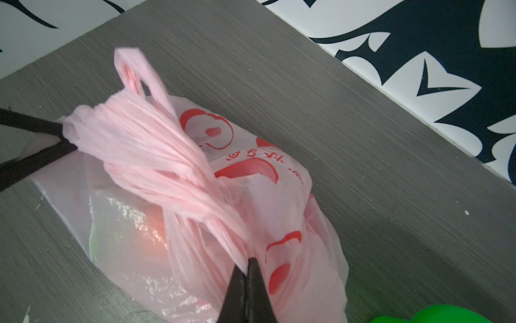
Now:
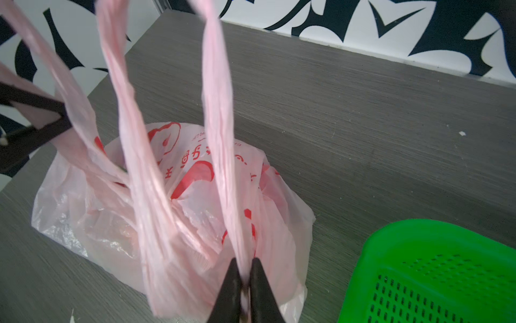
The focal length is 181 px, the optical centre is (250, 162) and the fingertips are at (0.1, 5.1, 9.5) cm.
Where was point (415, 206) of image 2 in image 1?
[421, 269]
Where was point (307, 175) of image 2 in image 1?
[331, 212]
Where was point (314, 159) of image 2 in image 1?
[341, 198]
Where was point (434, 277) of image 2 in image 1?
out of view
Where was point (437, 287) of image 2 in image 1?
out of view
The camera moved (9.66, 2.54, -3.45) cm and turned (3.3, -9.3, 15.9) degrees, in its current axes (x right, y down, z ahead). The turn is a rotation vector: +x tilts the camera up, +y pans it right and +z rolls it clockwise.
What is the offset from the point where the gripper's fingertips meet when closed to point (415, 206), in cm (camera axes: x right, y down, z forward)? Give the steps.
Match in image 1: (421, 269)
Lens distortion: small
With the camera's turn undone = (421, 269) rotated by (-3.3, 9.3, -15.9) degrees = (528, 239)
Parallax in x = 528 - 415 = 113 px
Pixels from centre = 528 - 250 = 278 px
Depth = (focal length · move right - pixels from centre · move ahead) / parallax = (181 · 9.66 - 278 · (-3.45)) / 113 = (1748.46 - (-959.1)) / 113 = 2707.56 / 113 = 24.0 cm
Right of the camera ≈ 22.1 cm
Down from the camera ≈ 5.4 cm
Offset = (right, down, depth) - fingertips = (22.1, 5.4, 24.0) - (0.1, 5.1, 9.5) = (22.0, 0.3, 14.5) cm
Between the fingers? no
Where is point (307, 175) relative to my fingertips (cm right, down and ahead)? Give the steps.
Match in image 1: (331, 212)
Lens distortion: small
With the camera's turn undone = (331, 212) rotated by (-3.3, 9.3, -15.9) degrees = (385, 197)
Parallax in x = 385 - 307 = 78 px
Pixels from centre = 385 - 250 = 135 px
Depth = (focal length · move right - pixels from centre · move ahead) / parallax = (181 · 9.66 - 135 · (-3.45)) / 78 = (1748.46 - (-465.75)) / 78 = 2214.21 / 78 = 28.4 cm
Right of the camera = (x - centre x) · depth / focal length = (307 - 250) · 28.4 / 181 = 8.9 cm
Down from the camera = (y - centre y) · depth / focal length = (175 - 162) · 28.4 / 181 = 2.0 cm
Offset = (right, down, depth) - fingertips = (8.9, 2.0, 28.4) - (0.1, 5.1, 9.5) = (8.8, -3.1, 18.9) cm
Between the fingers? no
